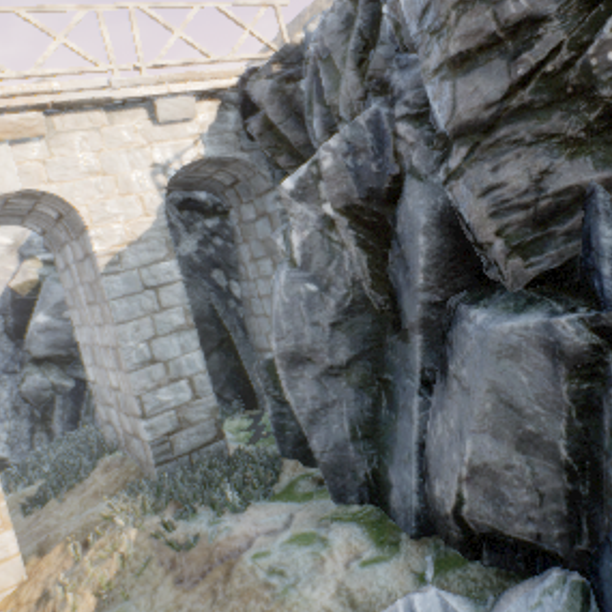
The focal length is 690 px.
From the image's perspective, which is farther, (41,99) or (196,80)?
(196,80)

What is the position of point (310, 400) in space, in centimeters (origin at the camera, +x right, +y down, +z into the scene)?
(14, 121, 947)

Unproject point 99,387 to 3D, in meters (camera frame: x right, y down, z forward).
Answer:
(-3.64, 1.41, 14.15)

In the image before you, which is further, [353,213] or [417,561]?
[353,213]

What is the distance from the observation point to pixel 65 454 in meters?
17.7

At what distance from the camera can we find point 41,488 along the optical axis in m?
14.2

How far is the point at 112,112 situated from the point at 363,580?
787 cm

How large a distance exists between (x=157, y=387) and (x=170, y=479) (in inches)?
61.6

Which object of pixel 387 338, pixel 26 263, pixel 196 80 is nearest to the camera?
pixel 387 338

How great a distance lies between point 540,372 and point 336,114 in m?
4.77

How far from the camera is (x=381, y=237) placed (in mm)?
8383

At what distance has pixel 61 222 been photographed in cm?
1255

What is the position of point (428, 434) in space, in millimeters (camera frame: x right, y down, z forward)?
(1378, 1384, 7603)

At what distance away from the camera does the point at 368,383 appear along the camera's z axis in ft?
28.8

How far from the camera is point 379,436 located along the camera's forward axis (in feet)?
28.8

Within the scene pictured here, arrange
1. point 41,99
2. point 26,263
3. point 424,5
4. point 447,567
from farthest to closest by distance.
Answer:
point 26,263 → point 41,99 → point 447,567 → point 424,5

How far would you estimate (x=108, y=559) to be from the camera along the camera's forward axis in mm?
9745

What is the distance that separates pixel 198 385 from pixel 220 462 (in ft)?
4.16

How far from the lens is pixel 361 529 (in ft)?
28.2

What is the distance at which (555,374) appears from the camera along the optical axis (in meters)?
5.97

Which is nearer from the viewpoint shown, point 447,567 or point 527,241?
point 527,241

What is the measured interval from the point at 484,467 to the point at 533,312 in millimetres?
1656

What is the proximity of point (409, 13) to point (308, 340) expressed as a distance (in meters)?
4.33
